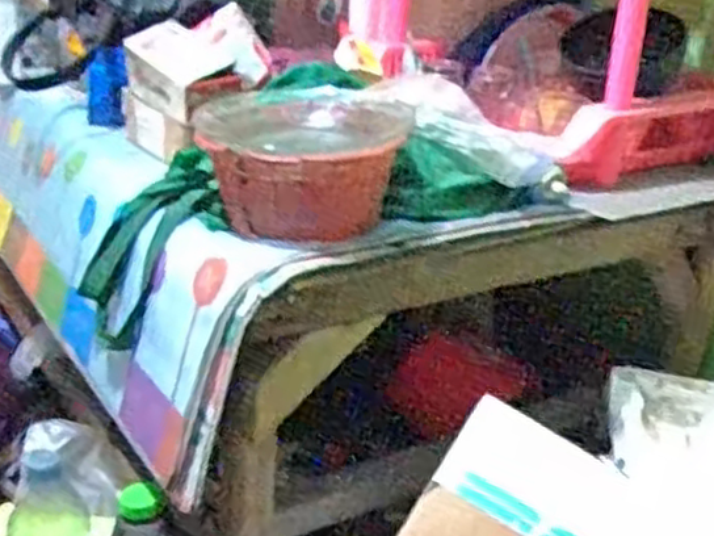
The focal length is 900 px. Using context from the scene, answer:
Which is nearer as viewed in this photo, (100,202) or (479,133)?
(479,133)

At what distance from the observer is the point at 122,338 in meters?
0.917

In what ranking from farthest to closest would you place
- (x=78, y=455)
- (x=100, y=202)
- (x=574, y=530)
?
1. (x=78, y=455)
2. (x=100, y=202)
3. (x=574, y=530)

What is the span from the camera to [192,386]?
82.6cm

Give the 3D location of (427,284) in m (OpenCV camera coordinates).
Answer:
(0.071, 0.017, 0.915)

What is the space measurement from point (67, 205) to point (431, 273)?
1.497 feet

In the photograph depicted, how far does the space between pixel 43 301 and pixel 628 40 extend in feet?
2.536

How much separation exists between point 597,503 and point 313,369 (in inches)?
11.08

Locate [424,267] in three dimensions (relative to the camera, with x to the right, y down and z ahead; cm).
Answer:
(6.7, -0.1, 88.9)

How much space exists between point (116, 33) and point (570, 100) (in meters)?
0.562

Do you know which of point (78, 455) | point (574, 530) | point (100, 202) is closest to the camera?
point (574, 530)

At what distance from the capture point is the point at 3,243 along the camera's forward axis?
49.19 inches

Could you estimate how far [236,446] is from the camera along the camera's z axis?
837mm

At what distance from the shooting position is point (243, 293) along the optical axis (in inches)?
31.07

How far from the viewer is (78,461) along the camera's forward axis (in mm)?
1131

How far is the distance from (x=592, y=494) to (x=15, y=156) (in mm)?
925

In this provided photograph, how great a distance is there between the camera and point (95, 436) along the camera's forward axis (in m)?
1.134

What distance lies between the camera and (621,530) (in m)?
0.789

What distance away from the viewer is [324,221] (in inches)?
33.15

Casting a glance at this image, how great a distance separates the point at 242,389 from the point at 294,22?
0.658m

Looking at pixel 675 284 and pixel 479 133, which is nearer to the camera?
pixel 479 133

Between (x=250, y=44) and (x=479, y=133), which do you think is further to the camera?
(x=250, y=44)

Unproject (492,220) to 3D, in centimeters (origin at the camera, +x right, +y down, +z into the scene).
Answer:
(13.9, -4.9, 92.2)
